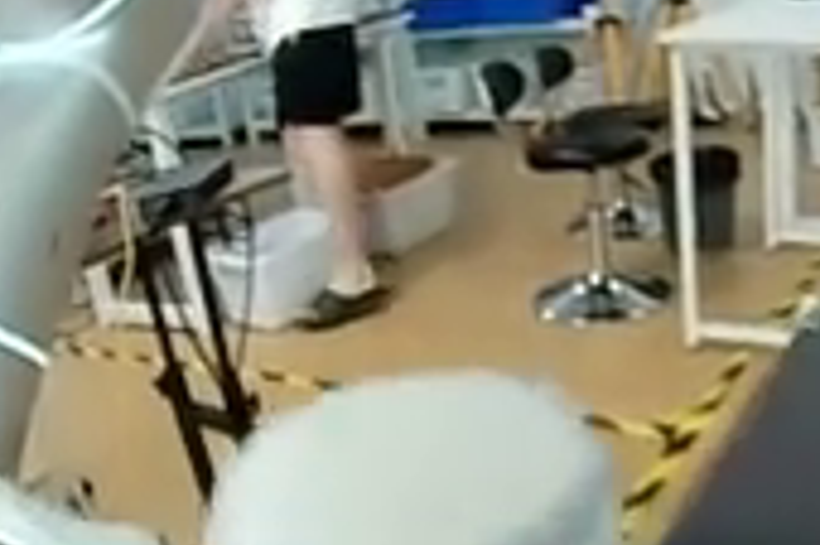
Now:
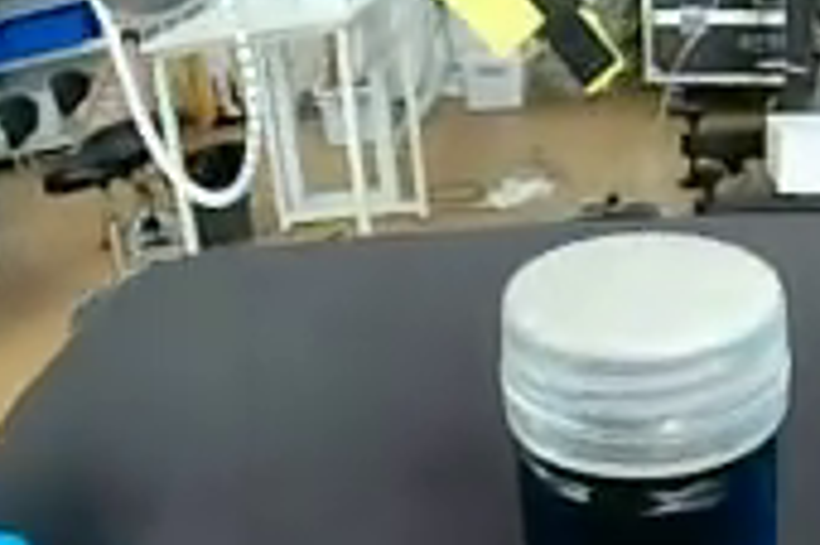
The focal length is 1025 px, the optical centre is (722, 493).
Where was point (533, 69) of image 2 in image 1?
out of view
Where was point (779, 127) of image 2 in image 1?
out of view
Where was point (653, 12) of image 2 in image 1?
out of view
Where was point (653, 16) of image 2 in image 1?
out of view
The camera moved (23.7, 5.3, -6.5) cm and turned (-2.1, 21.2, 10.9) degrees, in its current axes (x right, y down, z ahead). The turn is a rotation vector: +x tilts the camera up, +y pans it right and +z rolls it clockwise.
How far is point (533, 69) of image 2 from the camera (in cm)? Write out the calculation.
In image 1: out of view, so can't triangulate
Depth by eye ≈ 373.7 cm
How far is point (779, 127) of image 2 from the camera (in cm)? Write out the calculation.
In image 1: out of view, so can't triangulate
Depth by eye ≈ 243.6 cm
